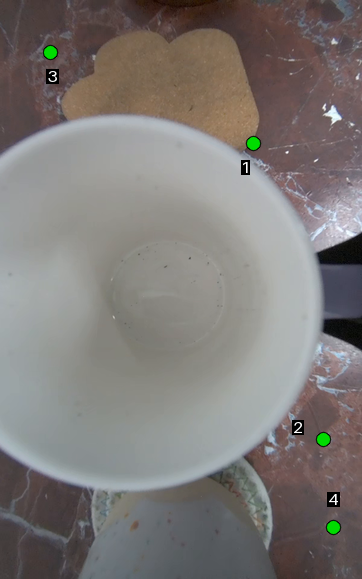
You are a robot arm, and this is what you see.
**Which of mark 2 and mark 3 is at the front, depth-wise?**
Mark 2, I think.

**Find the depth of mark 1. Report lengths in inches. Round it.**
Roughly 6 in from the viewpoint.

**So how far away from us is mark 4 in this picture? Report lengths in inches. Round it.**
Its depth is about 5 in.

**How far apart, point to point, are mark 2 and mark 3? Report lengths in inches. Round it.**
Approximately 13 in.

